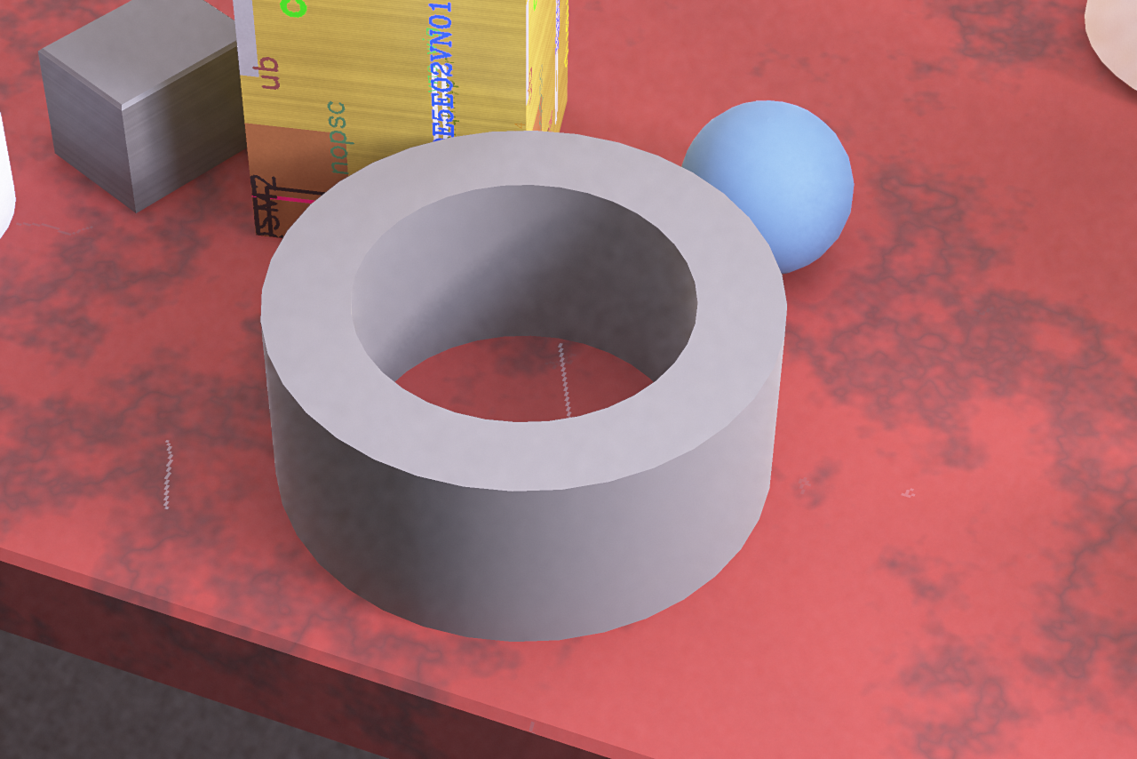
the ball near x=778, y=176 width estimate = 1.6 in
the roll of tape near x=536, y=489 width estimate = 4.3 in
depth reading for the roll of tape near x=536, y=489 = 20.6 in
the ball near x=778, y=176 range from camera = 24.0 in
